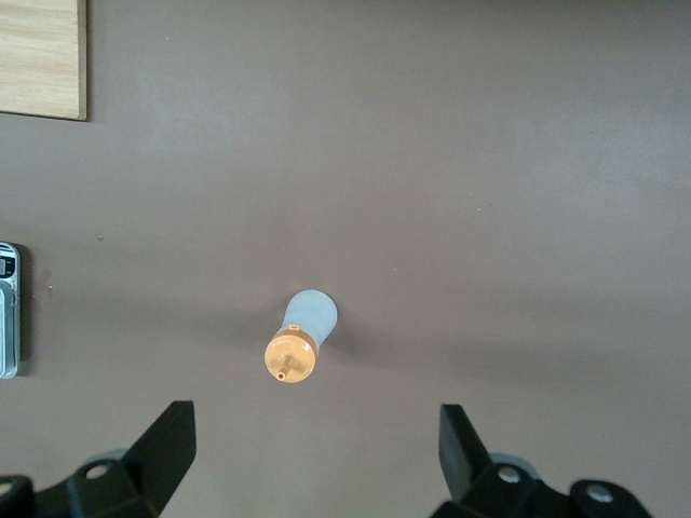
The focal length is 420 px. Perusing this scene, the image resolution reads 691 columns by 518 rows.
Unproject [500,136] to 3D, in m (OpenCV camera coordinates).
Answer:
(0.193, -0.158, 0.528)

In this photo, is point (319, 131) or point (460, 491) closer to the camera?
point (460, 491)

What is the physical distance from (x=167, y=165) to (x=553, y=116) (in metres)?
0.50

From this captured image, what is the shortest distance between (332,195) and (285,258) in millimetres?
107

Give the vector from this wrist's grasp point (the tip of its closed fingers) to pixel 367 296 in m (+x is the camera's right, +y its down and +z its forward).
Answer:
(0.037, -0.011, 0.413)

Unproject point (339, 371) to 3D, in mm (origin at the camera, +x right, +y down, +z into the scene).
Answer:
(-13, 159, 600)

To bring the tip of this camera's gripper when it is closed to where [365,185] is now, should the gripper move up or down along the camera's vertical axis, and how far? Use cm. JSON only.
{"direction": "up", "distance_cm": 15.9}

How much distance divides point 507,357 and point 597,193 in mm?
247

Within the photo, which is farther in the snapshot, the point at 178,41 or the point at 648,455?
the point at 648,455

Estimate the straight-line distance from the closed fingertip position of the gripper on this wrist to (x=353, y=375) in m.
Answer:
0.45

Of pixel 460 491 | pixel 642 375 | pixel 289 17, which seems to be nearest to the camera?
pixel 460 491

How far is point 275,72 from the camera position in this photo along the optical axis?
530 millimetres

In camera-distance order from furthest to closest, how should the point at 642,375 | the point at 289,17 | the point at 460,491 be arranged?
the point at 642,375, the point at 289,17, the point at 460,491

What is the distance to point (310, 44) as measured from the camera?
0.52 meters

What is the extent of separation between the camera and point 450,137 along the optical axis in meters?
0.53

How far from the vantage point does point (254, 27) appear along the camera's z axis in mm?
521

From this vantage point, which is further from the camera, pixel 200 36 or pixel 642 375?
pixel 642 375

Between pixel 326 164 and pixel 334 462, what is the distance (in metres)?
0.44

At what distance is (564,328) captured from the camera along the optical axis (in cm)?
56.8

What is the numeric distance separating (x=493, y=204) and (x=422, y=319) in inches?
7.14

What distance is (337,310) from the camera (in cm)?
58.3

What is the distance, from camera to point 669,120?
0.51m

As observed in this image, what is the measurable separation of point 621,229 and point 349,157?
0.37 m

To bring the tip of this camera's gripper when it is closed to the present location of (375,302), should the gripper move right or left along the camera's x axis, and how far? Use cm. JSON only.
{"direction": "right", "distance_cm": 4.8}

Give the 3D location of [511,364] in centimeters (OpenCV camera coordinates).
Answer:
(22.8, 14.5, 58.2)

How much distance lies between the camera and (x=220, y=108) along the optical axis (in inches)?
21.33

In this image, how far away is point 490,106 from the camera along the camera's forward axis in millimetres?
522
